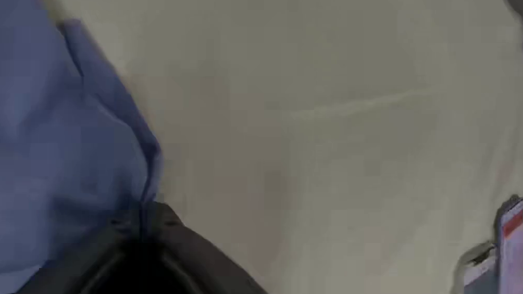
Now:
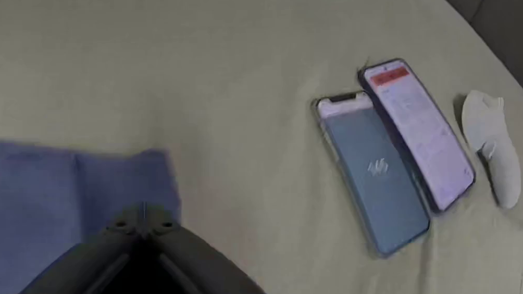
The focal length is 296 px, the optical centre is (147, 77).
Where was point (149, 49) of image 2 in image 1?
[321, 147]
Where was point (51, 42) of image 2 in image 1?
[139, 83]
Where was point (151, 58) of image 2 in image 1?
[324, 169]
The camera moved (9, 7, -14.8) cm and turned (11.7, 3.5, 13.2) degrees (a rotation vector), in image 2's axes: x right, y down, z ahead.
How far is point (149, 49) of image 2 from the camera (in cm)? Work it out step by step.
Same point in image 1: (321, 147)
Lens distortion: too large to triangulate
Depth by eye ≈ 28.2 cm
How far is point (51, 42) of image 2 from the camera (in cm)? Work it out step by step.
Same point in image 1: (139, 83)
Lens distortion: small
Without the rotation = (139, 83) rotated by (-11.7, -3.5, -13.2) degrees = (129, 148)
Parallax in y = 148 - 42 = 106 px
Pixels from centre = 148 - 77 = 71 px
Depth = (focal length × move down - pixels from centre × move ahead) / parallax = (296 × 7 - 71 × (-14.8)) / 106 = (2072 - (-1050.8)) / 106 = 3122.8 / 106 = 29.5 cm
